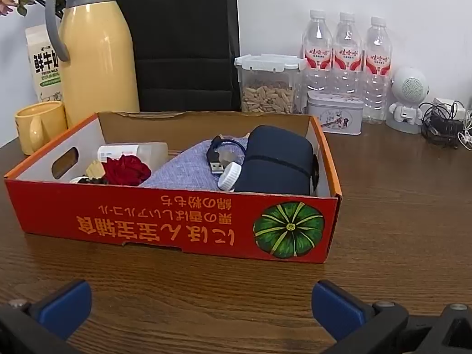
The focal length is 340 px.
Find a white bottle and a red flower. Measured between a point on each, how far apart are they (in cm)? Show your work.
White bottle: at (378, 47), depth ≈ 55.9 cm
Red flower: at (127, 170), depth ≈ 34.7 cm
Gap in the image plane ≈ 50.8 cm
Depth gap = 55.9 - 34.7 = 21.2 cm
Straight-line distance = sqrt(gap in the image plane^2 + depth gap^2) = sqrt(50.8^2 + 21.2^2) = 55.0 cm
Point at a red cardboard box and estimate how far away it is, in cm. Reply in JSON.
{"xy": [221, 223], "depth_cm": 28.5}
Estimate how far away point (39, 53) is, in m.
0.589
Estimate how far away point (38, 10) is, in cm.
71.5
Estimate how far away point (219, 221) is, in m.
0.285
